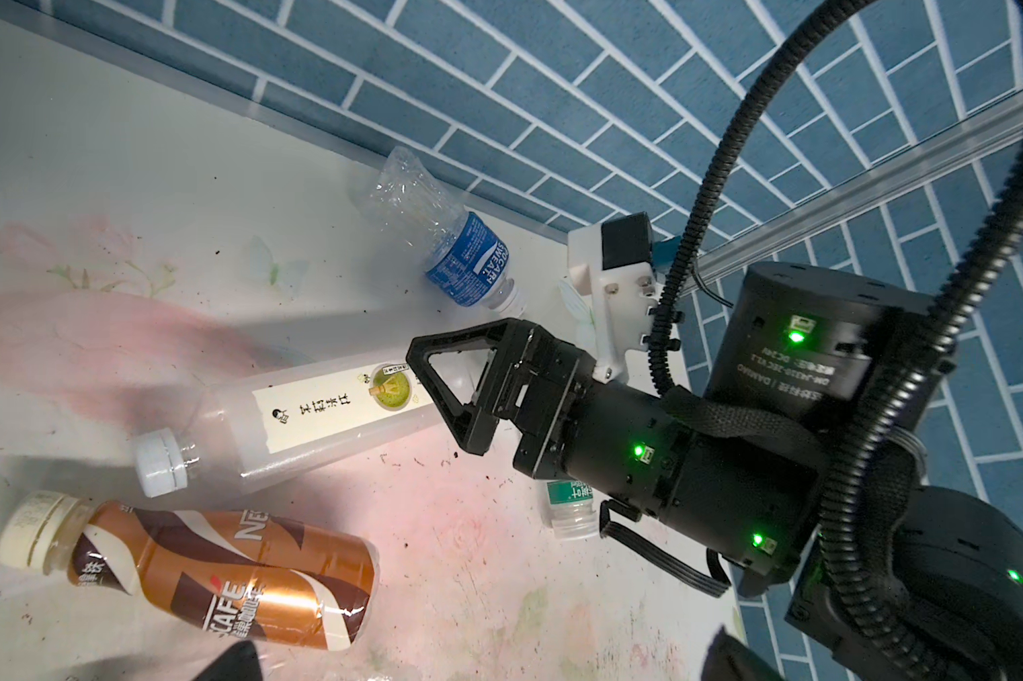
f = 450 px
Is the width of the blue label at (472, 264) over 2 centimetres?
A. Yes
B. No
A.
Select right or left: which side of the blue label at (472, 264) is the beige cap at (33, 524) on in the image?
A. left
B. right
A.
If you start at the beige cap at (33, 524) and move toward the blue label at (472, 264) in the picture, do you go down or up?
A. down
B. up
B.
